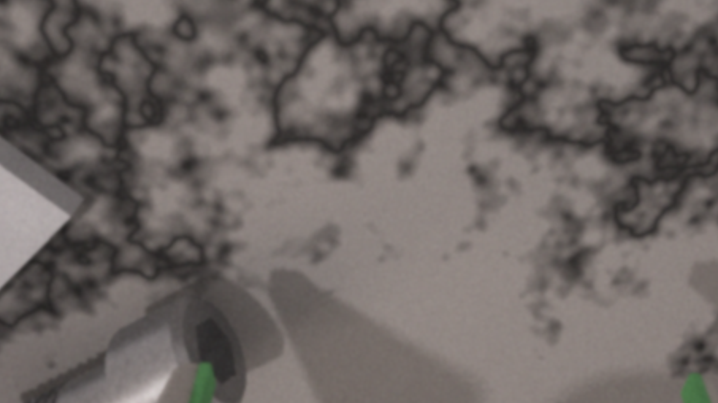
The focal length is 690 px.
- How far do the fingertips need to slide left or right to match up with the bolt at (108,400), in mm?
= 64 to the left
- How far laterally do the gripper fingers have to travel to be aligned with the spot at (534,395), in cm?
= 2.3 to the right
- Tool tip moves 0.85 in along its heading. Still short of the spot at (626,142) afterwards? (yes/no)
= Yes
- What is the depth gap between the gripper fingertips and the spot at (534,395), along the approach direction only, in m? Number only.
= 0.023
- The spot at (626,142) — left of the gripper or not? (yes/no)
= No
